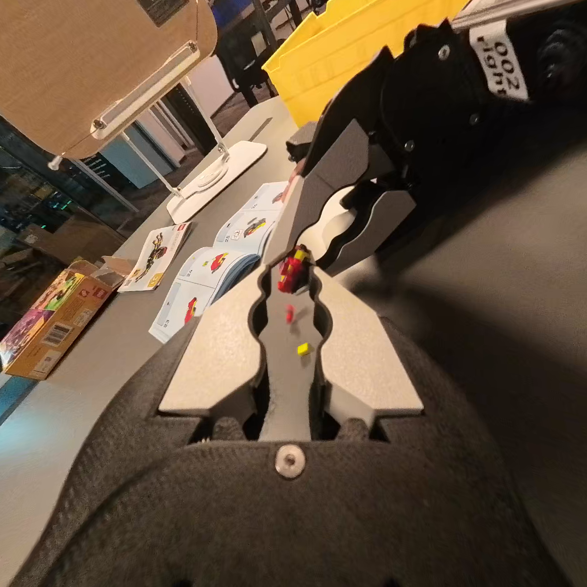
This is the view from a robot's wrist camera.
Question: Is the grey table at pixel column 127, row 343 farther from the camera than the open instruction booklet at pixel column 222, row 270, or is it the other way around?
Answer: the grey table

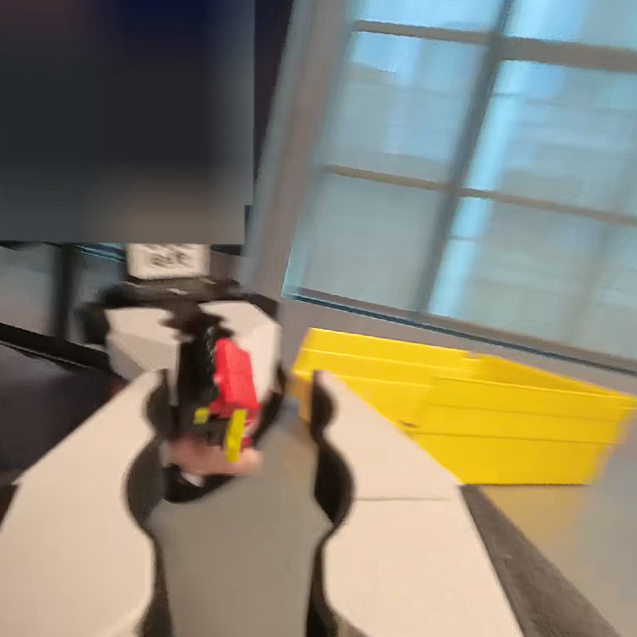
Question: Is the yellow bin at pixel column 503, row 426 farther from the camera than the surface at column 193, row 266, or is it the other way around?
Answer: the yellow bin at pixel column 503, row 426

